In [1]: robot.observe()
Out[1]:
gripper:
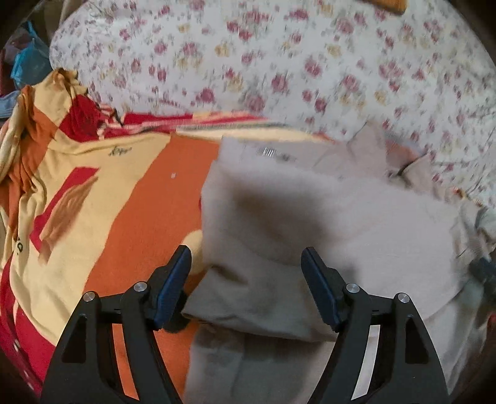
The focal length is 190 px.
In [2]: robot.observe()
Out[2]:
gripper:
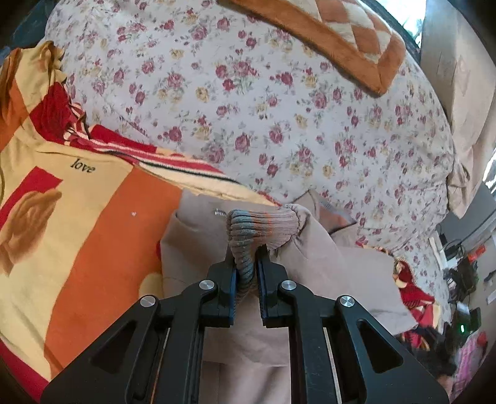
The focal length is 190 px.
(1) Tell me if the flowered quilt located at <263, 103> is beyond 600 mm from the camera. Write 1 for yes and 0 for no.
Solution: 0
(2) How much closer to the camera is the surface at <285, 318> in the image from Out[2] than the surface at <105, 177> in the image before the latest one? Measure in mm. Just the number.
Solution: 124
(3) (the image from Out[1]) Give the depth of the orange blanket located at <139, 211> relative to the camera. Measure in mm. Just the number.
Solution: 166
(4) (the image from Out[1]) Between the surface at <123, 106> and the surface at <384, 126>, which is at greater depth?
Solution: surface at <123, 106>
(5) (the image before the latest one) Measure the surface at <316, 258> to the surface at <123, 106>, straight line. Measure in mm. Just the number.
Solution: 390
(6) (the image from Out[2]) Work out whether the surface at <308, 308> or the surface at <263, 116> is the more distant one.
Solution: surface at <263, 116>
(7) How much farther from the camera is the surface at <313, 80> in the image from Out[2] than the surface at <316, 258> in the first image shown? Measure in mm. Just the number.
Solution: 184
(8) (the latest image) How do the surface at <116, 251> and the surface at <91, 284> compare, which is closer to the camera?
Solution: surface at <91, 284>
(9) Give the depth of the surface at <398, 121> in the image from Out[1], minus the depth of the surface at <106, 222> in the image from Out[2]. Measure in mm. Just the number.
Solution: 47
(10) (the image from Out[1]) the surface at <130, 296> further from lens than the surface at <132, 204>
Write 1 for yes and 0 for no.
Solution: 0
